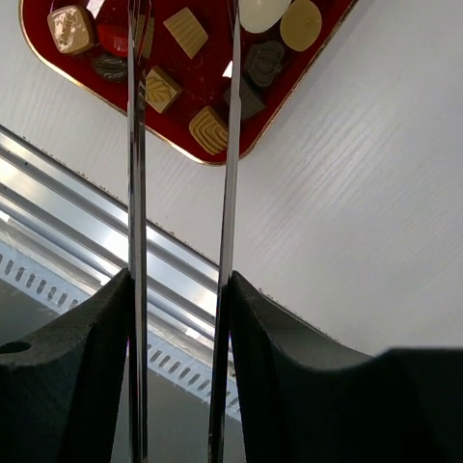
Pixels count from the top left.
**Question:** After a 90-degree clockwise rotation of the image, is the tan square at (181, 24) positioned below or above the chocolate at (263, 62)?
**Answer:** Above

**Question:** From the camera's view, the tan square at (181, 24) is on which side of the chocolate at (263, 62): left or right?
**Answer:** Left

